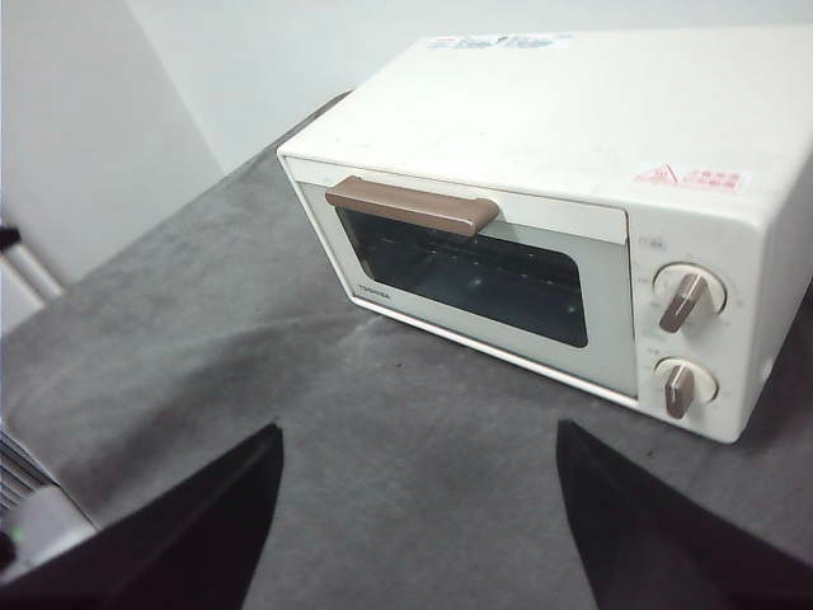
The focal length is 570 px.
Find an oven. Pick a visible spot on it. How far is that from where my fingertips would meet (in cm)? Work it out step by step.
Where the fingertips would meet: at (421, 440), depth ~ 12.3 cm
Oven: at (571, 126), depth ~ 35.8 cm
Ahead = object depth - fingertip depth = 35.8 - 12.3 = 23.5 cm
Right of the fingertips ~ 9.5 cm
Down from the fingertips ~ -14.0 cm
Distance = sqrt(ahead**2 + right**2 + down**2) = sqrt(23.5**2 + 9.5**2 + (-14.0)**2) = 29.0 cm
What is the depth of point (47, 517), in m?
0.515
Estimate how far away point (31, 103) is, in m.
1.168
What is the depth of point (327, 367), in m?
0.558
